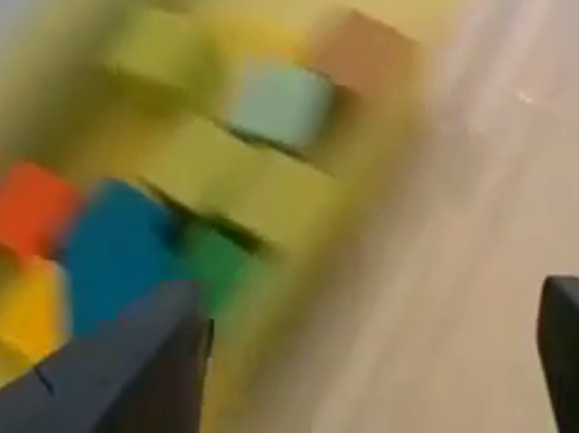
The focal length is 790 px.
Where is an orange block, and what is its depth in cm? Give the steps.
Position in the image: (32, 205)
Endpoints: (7, 247), (50, 174)
Size in the image = sqrt((50 - 7)^2 + (247 - 174)^2) = 85 px
Physical size: about 2.9 cm
Depth = focal length * physical size / size in the image = 790 * 2.9 / 85 = 27.0 cm
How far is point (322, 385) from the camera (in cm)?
26.0
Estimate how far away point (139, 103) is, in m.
0.303
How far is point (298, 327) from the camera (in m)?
0.270
